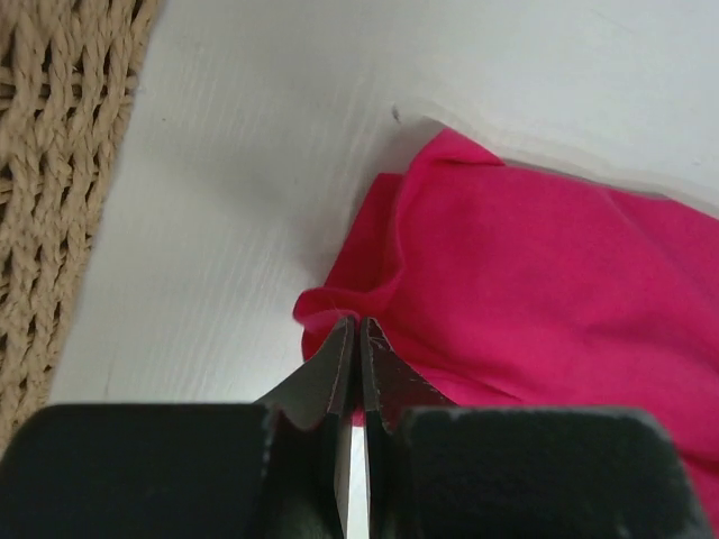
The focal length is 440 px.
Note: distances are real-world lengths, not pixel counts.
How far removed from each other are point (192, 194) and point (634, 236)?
7.56 inches

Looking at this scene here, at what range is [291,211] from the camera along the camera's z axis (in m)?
0.195

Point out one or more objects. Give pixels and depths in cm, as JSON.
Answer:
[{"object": "wicker basket", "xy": [56, 168], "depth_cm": 14.1}]

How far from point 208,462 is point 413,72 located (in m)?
0.175

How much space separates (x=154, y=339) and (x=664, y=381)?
0.246 meters

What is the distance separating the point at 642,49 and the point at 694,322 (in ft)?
0.399

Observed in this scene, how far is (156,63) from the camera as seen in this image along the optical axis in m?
0.173

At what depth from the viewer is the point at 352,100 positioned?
0.179 metres

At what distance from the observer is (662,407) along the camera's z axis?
211 mm

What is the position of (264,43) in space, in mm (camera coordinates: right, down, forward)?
(-38, -91, 171)

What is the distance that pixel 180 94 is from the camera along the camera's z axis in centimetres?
17.7

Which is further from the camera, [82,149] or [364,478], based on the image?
[82,149]

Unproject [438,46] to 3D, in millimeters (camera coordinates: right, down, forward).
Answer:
(30, -90, 172)

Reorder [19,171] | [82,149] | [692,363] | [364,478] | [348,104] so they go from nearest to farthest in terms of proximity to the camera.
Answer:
[364,478] < [19,171] < [82,149] < [348,104] < [692,363]

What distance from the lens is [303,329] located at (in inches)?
8.14

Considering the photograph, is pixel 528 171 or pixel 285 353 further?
pixel 285 353

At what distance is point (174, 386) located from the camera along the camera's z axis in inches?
8.91

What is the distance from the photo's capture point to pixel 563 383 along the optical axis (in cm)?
20.3
